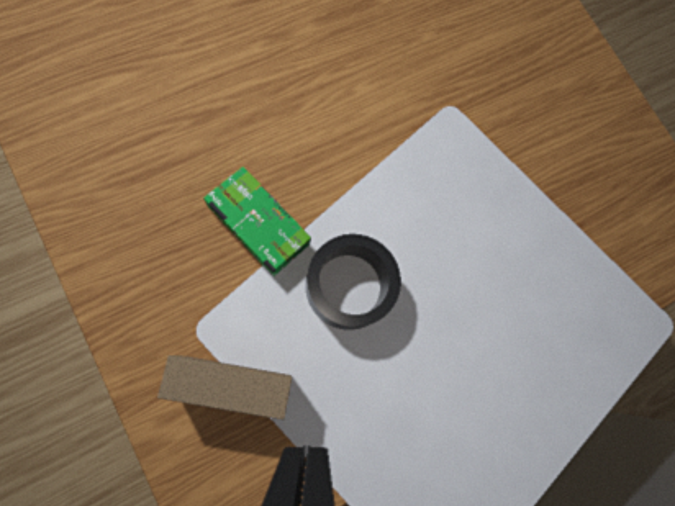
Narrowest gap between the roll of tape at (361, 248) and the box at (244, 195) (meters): 0.017 m
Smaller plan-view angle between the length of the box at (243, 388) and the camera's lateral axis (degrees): 10 deg
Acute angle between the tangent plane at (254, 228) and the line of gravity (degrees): 90 deg
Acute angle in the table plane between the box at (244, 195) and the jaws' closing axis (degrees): 45 deg
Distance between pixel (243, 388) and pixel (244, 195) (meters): 0.213 m
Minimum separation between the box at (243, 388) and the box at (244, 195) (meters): 0.106 m
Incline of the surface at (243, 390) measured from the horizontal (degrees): 0 deg
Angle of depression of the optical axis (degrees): 74 deg
